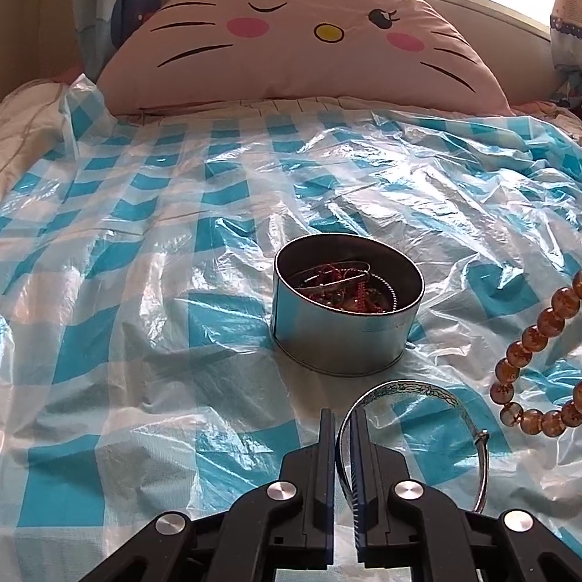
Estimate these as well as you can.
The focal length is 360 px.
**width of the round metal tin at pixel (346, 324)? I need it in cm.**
Around 8.7 cm, I'd say.

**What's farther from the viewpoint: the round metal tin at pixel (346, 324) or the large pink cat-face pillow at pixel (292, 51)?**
The large pink cat-face pillow, by depth.

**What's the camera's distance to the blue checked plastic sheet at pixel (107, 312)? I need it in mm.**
The blue checked plastic sheet at pixel (107, 312) sits about 221 mm away.

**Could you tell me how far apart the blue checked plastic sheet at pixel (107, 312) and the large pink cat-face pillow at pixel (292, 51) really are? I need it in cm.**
That's roughly 78.1 cm.

